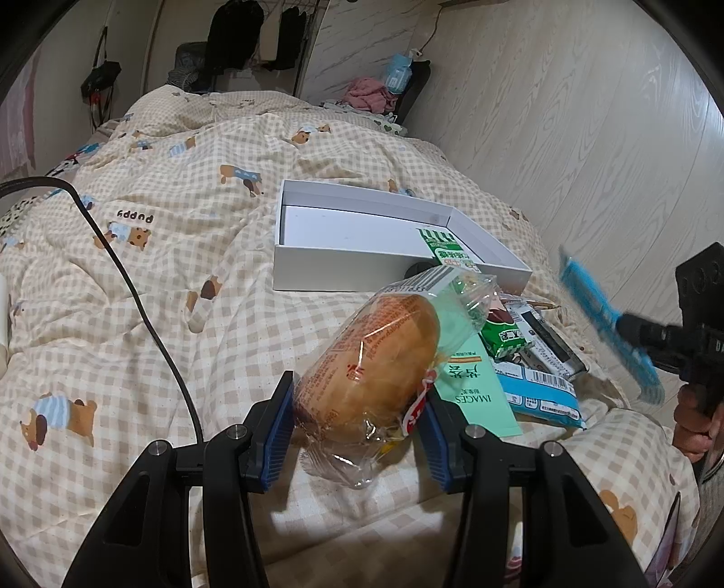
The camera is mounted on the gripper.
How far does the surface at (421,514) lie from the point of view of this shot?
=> Around 8.7 centimeters.
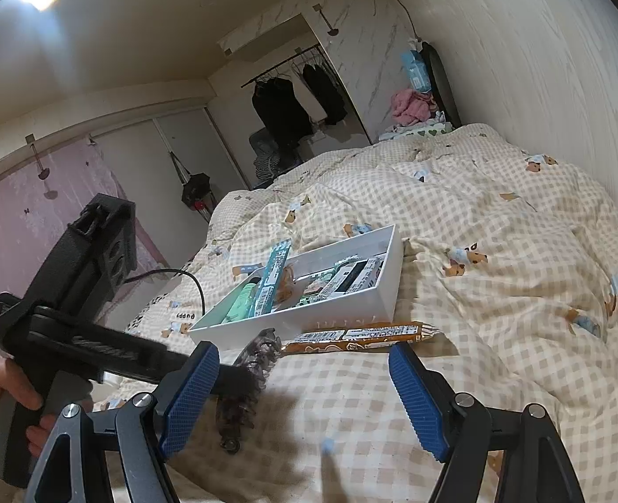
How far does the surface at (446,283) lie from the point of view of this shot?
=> Around 27.4 centimeters.
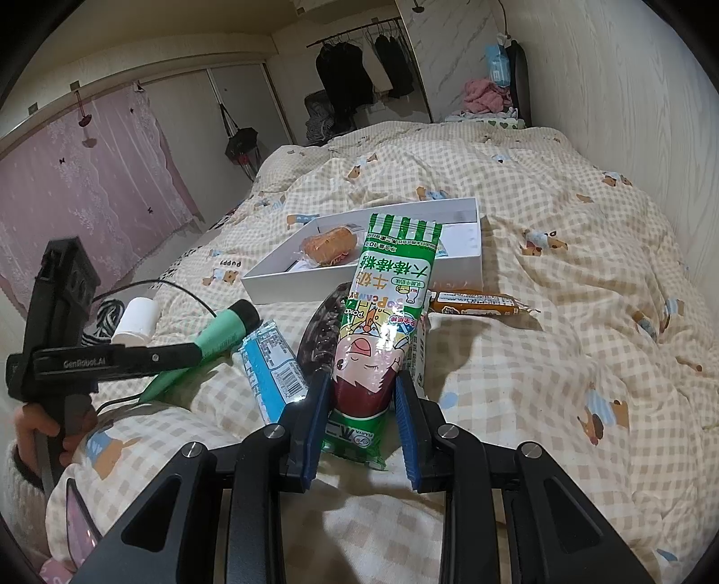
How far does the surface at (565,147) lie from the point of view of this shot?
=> Around 59.2 centimeters.
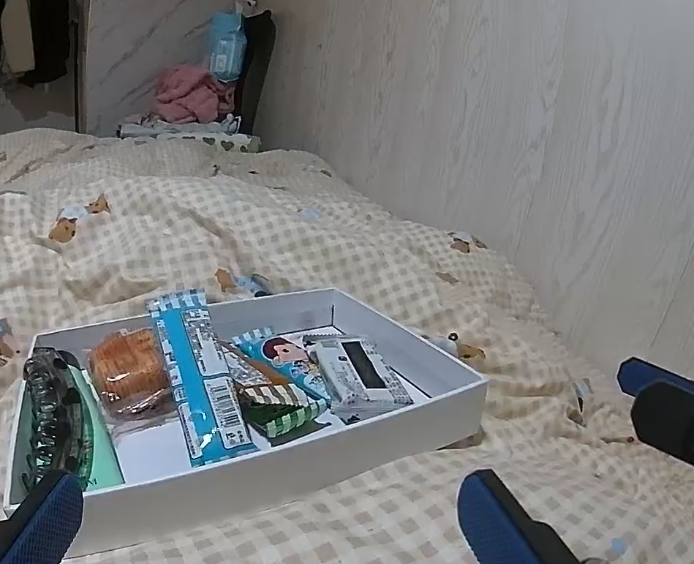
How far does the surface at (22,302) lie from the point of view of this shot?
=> Around 34.1 centimeters.
